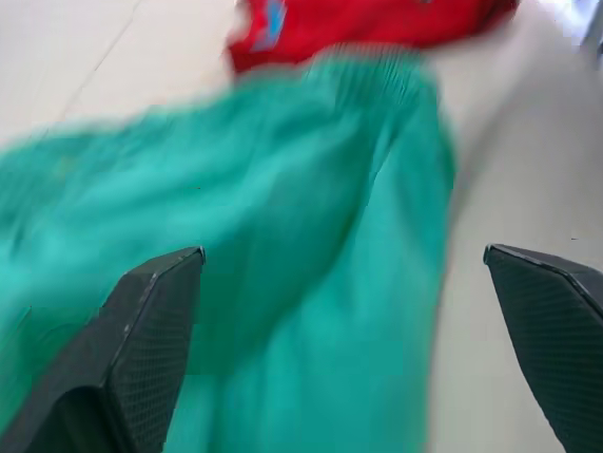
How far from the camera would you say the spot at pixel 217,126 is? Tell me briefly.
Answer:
Somewhere near 0.262 metres.
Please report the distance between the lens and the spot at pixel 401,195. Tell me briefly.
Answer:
That's 0.201 metres.
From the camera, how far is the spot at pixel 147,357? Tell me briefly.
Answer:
0.066 metres or so.
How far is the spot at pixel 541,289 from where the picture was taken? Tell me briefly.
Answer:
It's about 0.080 metres away.
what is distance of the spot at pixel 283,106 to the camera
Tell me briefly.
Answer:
0.244 metres, roughly.
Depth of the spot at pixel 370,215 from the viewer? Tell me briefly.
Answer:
Maybe 0.191 metres.
